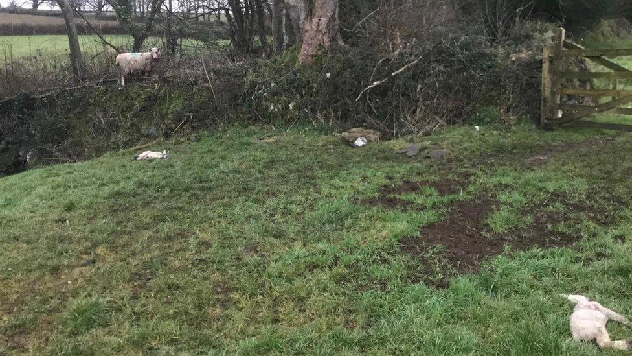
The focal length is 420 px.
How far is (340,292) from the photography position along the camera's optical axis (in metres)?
3.67

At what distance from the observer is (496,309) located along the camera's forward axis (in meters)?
3.25

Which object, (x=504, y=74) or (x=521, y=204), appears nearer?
(x=521, y=204)

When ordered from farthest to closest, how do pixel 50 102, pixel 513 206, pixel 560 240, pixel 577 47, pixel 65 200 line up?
pixel 50 102, pixel 577 47, pixel 65 200, pixel 513 206, pixel 560 240

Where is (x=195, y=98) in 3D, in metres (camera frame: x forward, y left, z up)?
(11.92, 3.41, 2.23)

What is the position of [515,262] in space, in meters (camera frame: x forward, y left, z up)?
(3.94, -1.86, -0.78)

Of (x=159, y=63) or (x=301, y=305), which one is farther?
(x=159, y=63)

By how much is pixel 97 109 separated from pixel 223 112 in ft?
14.7

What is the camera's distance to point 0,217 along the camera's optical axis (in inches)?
235

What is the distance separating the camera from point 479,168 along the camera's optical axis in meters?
6.89

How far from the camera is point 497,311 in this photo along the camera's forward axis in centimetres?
323

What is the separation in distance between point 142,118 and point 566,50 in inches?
430

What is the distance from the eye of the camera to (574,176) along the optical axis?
620 centimetres

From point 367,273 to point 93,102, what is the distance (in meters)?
12.5

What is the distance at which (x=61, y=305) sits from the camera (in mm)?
3666

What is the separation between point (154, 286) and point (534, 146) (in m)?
7.42

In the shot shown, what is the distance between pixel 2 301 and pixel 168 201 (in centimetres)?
260

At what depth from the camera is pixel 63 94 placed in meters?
13.6

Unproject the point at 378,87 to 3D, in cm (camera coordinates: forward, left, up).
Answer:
(1065, -158, 227)

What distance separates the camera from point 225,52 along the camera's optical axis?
46.4ft

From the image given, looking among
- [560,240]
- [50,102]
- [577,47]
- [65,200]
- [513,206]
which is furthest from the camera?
[50,102]

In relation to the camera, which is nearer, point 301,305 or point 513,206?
point 301,305

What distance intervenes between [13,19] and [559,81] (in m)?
30.2
